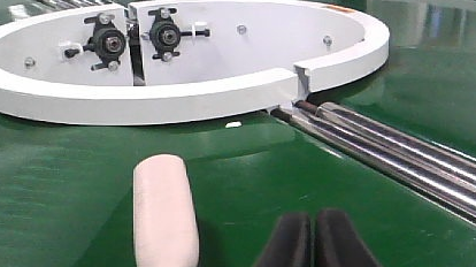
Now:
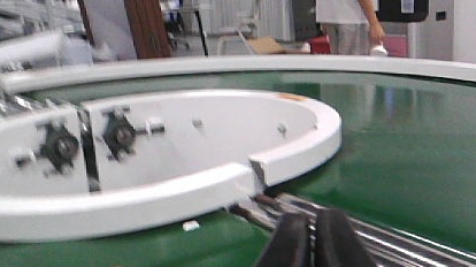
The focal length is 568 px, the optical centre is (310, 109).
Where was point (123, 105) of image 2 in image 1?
[169, 6]
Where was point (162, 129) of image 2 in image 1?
[207, 32]
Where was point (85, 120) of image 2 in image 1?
[132, 17]
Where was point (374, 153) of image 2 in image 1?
[420, 69]
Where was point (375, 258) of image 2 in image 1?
[415, 168]
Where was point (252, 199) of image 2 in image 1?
[294, 105]
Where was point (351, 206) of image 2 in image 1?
[394, 119]
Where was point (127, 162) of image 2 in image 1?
[171, 61]
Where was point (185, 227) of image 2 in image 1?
[227, 125]
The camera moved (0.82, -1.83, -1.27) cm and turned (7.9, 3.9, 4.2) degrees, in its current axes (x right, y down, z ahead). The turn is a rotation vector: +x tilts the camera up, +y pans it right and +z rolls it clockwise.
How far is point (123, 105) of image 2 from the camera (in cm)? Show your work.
In image 1: (169, 6)
Lens distortion: small
Without the rotation = (169, 6) rotated by (-7.9, -3.9, -4.2) degrees = (125, 96)
Parallax in y = 96 - 105 = -9 px, too small to triangulate
Depth by eye ≈ 113.2 cm
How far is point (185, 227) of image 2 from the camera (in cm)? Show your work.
In image 1: (227, 125)
Lens distortion: small
Without the rotation = (227, 125) rotated by (-7.9, -3.9, -4.2) degrees = (190, 213)
Parallax in y = 213 - 227 = -14 px
Pixels from centre = 213 - 109 = 104 px
Depth = (focal length · move down - pixels from centre · move ahead) / parallax = (568 · (-1.83) - 104 · (-1.27)) / (-14) = (-1039.44 - (-132.08)) / (-14) = -907.36 / (-14) = 64.8 cm
